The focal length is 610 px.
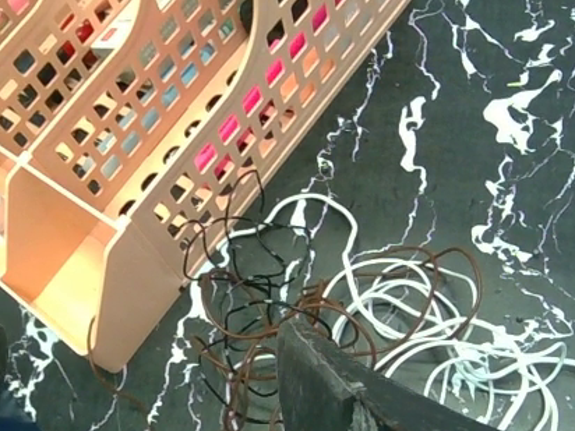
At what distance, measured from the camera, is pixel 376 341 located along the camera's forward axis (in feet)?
1.08

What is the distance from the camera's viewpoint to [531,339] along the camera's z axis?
0.32 meters

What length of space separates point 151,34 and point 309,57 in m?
0.09

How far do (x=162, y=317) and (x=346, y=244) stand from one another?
11.6 cm

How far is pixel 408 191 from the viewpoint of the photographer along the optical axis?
369 millimetres

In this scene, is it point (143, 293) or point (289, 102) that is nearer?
point (143, 293)

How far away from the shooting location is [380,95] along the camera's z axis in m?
0.40

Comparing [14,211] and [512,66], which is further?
[512,66]

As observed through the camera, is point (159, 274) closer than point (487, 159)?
Yes

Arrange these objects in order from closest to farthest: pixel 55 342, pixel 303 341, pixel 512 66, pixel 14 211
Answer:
1. pixel 303 341
2. pixel 14 211
3. pixel 55 342
4. pixel 512 66

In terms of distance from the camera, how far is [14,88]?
0.38m

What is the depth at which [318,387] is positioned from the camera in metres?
0.11

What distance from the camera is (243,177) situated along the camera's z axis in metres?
0.36

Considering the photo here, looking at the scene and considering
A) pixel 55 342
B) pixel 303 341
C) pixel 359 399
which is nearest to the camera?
pixel 359 399

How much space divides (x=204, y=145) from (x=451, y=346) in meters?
0.16

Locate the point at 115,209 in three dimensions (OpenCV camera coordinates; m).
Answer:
(-0.114, -0.004, 0.389)

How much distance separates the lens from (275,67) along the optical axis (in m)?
0.35

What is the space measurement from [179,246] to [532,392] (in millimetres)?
190

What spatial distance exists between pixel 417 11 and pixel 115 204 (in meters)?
0.24

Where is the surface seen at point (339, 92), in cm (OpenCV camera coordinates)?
(3.1, -7.8, 40.9)

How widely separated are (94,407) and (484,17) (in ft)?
1.12

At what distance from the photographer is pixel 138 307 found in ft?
1.07

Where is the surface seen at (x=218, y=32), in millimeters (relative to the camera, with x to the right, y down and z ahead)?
(-47, -122, 411)
